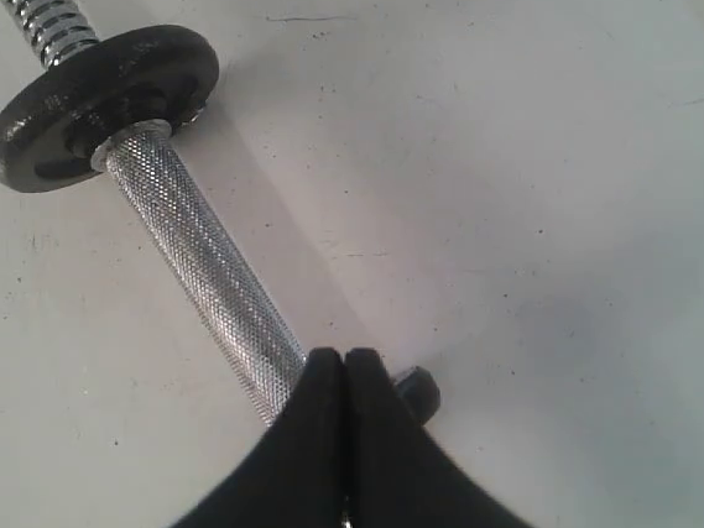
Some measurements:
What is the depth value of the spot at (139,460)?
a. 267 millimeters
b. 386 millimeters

a. 267 millimeters

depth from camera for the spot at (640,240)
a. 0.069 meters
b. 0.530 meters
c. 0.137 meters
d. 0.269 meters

d. 0.269 meters

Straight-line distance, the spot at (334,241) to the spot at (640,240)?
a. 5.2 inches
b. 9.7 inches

a. 5.2 inches

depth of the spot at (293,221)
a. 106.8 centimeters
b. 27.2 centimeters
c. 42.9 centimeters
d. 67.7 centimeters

b. 27.2 centimeters

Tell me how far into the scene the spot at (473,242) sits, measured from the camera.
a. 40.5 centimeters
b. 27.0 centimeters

b. 27.0 centimeters

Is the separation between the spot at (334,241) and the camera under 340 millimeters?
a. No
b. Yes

b. Yes

